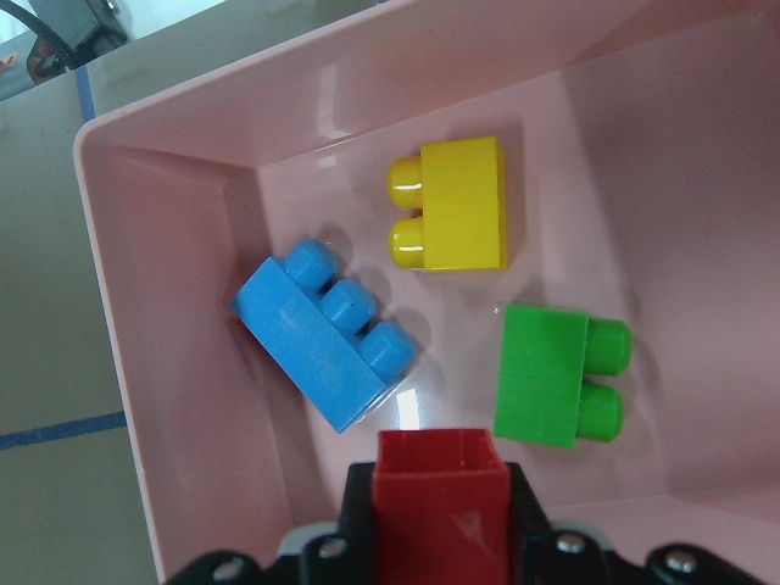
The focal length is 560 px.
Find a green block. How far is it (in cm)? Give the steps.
Position in the image: (553, 347)
Endpoints: (553, 444), (570, 313)
Apparent span = √((570 - 553)² + (444 - 313)²) = 132 px
True span ≈ 6.2 cm
Distance from the camera = focal length · true span / apparent span = 560 · 6.2 / 132 = 26.3 cm
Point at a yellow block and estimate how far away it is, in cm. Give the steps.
Position in the image: (456, 179)
Endpoints: (445, 142), (448, 269)
Apparent span = √((448 - 445)² + (269 - 142)²) = 127 px
True span ≈ 6.2 cm
Distance from the camera = focal length · true span / apparent span = 560 · 6.2 / 127 = 27.3 cm
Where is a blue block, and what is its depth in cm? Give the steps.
Position in the image: (310, 323)
Endpoints: (265, 261), (382, 393)
Apparent span = √((382 - 265)² + (393 - 261)²) = 176 px
True span ≈ 9.4 cm
Distance from the camera = focal length · true span / apparent span = 560 · 9.4 / 176 = 29.9 cm
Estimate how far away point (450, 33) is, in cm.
22.8
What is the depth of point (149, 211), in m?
0.28
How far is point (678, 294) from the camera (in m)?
0.27
